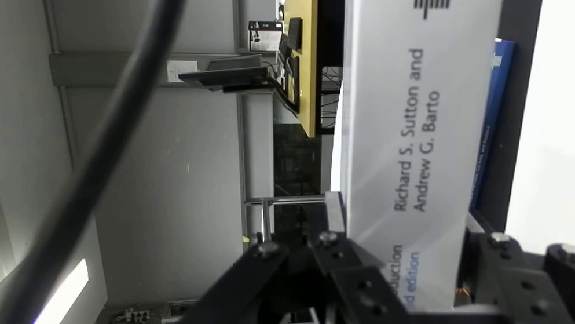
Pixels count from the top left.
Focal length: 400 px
Q: At what distance from the camera does the point at (129, 180) appear?
A: The depth is 445.8 centimetres.
Q: Find the distance between the point at (369, 283) and the camera.
A: About 9.3 centimetres.
Q: What's the camera's distance to the point at (531, 80)?
A: It's 30.9 centimetres away.
Q: If I'm looking through this camera, how far away is the point at (334, 271)?
A: Somewhere near 9.9 centimetres.
Q: The point at (458, 208) — depth?
A: I'd estimate 12.3 centimetres.
